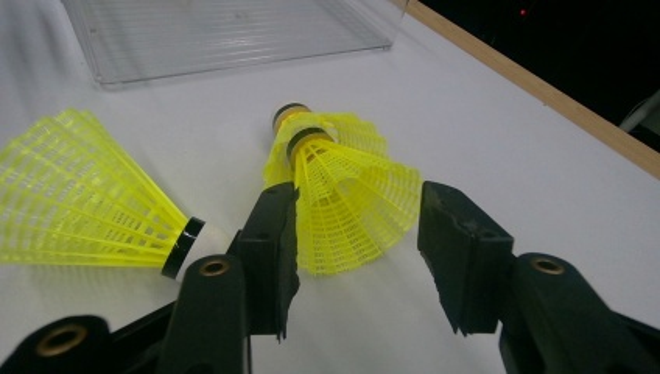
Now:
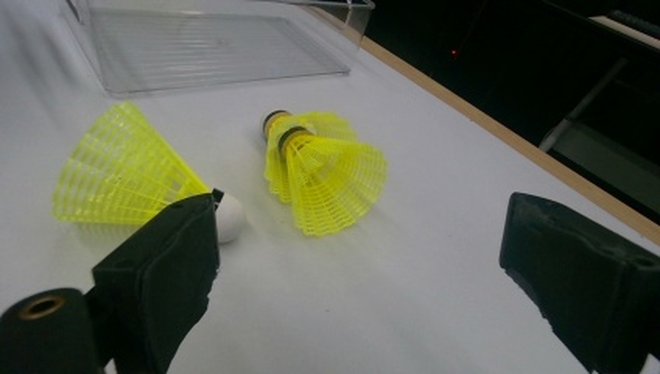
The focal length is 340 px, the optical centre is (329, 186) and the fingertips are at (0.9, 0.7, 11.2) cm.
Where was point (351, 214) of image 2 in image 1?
[376, 243]
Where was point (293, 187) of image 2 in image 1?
[301, 206]
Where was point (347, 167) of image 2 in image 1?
[374, 182]
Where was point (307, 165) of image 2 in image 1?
[327, 174]
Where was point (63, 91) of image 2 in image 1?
[50, 83]
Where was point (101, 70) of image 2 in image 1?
[89, 58]
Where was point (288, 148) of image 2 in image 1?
[298, 156]
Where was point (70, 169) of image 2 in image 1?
out of view
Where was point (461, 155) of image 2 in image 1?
[527, 152]
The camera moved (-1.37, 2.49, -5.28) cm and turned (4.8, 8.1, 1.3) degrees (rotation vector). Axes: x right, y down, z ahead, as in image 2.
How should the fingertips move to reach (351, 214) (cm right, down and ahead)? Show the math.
In image 1: (376, 243)
Lens distortion: small
With the camera's turn undone = (376, 243) rotated by (-4.8, -8.1, -1.3) degrees = (330, 272)
Shift in y = 272 - 214 = 58 px
Pixels from centre = 272 - 186 = 86 px
Depth = (focal length * move down - pixels from centre * move ahead) / shift = (340 * 2.49 - 86 * (-5.28)) / 58 = (846.6 - (-454.08)) / 58 = 1300.68 / 58 = 22.4 cm
Right of the camera = (x - centre x) * depth / focal length = (351 - 329) * 22.4 / 340 = 1.4 cm
Down from the camera = (y - centre y) * depth / focal length = (214 - 186) * 22.4 / 340 = 1.8 cm
Offset = (right, down, depth) - fingertips = (1.4, 1.8, 22.4) - (0.9, 0.7, 11.2) = (0.5, 1.1, 11.2) cm
Between the fingers? no
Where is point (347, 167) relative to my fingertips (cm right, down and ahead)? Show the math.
In image 1: (374, 182)
Lens distortion: small
With the camera's turn undone = (374, 182) rotated by (-4.8, -8.1, -1.3) degrees = (326, 210)
Shift in y = 210 - 167 = 43 px
Pixels from centre = 210 - 186 = 24 px
Depth = (focal length * move down - pixels from centre * move ahead) / shift = (340 * 2.49 - 24 * (-5.28)) / 43 = (846.6 - (-126.72)) / 43 = 973.32 / 43 = 22.6 cm
Right of the camera = (x - centre x) * depth / focal length = (347 - 329) * 22.6 / 340 = 1.2 cm
Down from the camera = (y - centre y) * depth / focal length = (167 - 186) * 22.6 / 340 = -1.3 cm
Offset = (right, down, depth) - fingertips = (1.2, -1.3, 22.6) - (0.9, 0.7, 11.2) = (0.3, -2.0, 11.4) cm
Between the fingers? no
